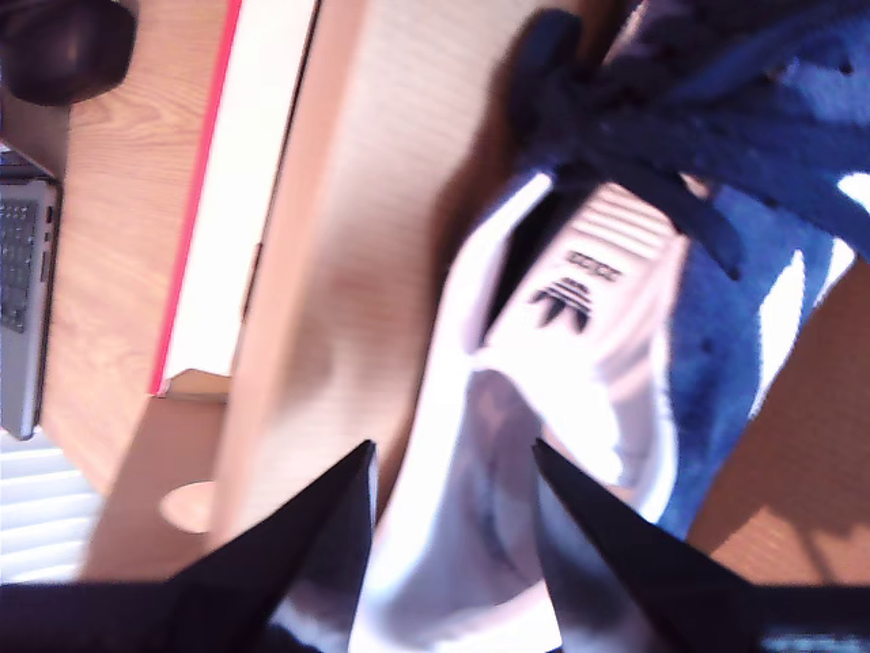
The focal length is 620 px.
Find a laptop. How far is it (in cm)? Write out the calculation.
Location: (21, 301)
Opposite edges: (29, 163), (29, 438)
Apparent span = 438 - 163 = 275 px
Physical span ≈ 23.9 cm
Distance from the camera = focal length × physical span / apparent span = 620 × 23.9 / 275 = 53.9 cm
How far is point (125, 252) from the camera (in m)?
0.458
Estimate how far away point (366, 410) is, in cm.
17.6
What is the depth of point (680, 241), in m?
0.127
